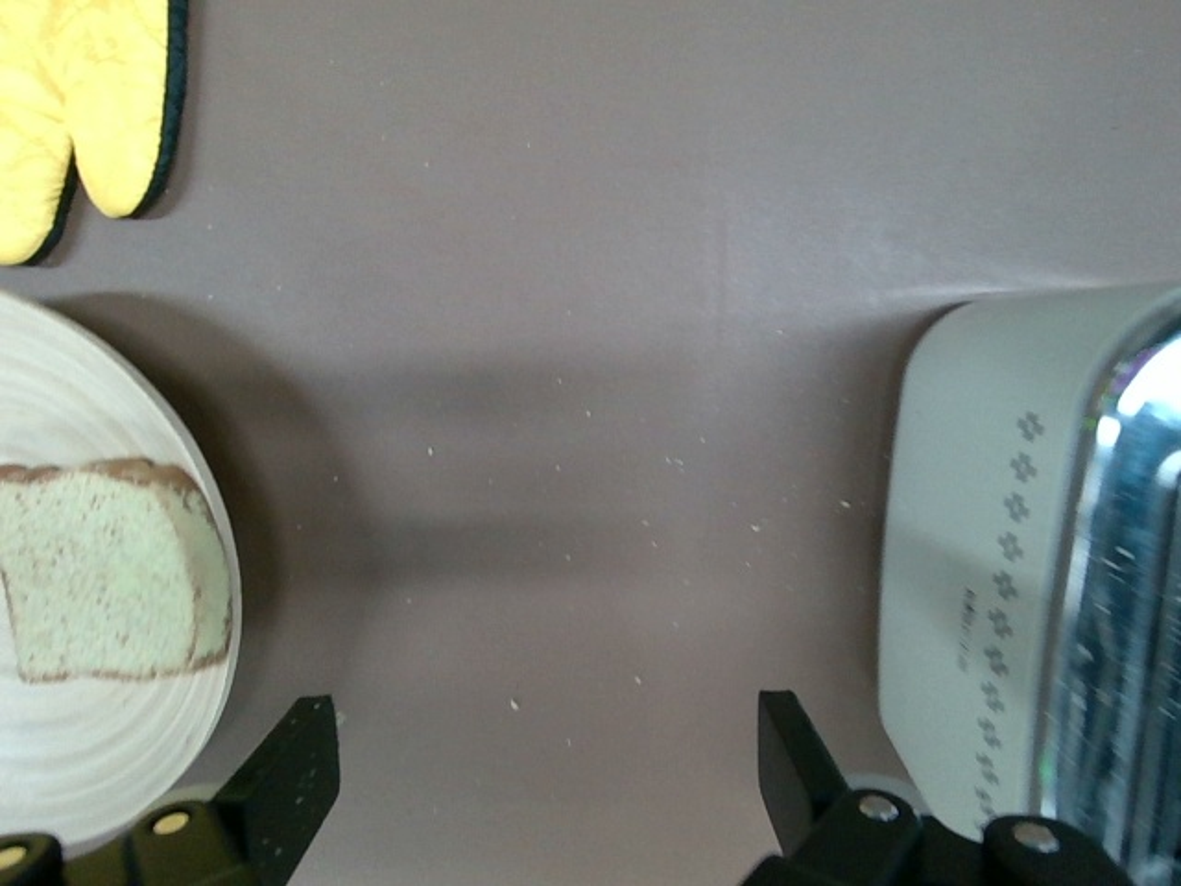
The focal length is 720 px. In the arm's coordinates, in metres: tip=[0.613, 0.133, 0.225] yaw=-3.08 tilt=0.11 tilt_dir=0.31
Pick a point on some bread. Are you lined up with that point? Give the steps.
Bread: pixel (113, 554)
Where the gripper would land: (617, 496)
Offset right in the image ~ -0.267 m
Offset up in the image ~ -0.026 m
Image right, in the arm's axes = (cos(yaw), sin(yaw)) = (cos(-3.08), sin(-3.08)) = (-0.998, -0.062)
Image up, in the arm's axes = (-sin(yaw), cos(yaw)) = (0.062, -0.998)
Move = offset right * image right + offset up * image up = -0.267 * (-0.998, -0.062) + (-0.026) * (0.062, -0.998) = (0.265, 0.043) m
Target = tip + move = (0.613, 0.133) + (0.265, 0.043) = (0.878, 0.176) m
Distance to move = sqrt(0.265**2 + 0.043**2) = 0.268 m
Lined up (within 0.02 m)? 0.268 >= 0.02, so no
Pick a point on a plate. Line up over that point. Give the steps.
Plate: pixel (93, 748)
Where the gripper would land: (617, 496)
Offset right in the image ~ -0.319 m
Offset up in the image ~ -0.157 m
Image right, in the arm's axes = (cos(yaw), sin(yaw)) = (cos(-3.08), sin(-3.08)) = (-0.998, -0.062)
Image up, in the arm's axes = (-sin(yaw), cos(yaw)) = (0.062, -0.998)
Move = offset right * image right + offset up * image up = -0.319 * (-0.998, -0.062) + (-0.157) * (0.062, -0.998) = (0.309, 0.176) m
Target = tip + move = (0.613, 0.133) + (0.309, 0.176) = (0.922, 0.309) m
Distance to move = sqrt(0.309**2 + 0.176**2) = 0.356 m
Lined up already (within 0.02 m)? 0.356 >= 0.02, so no
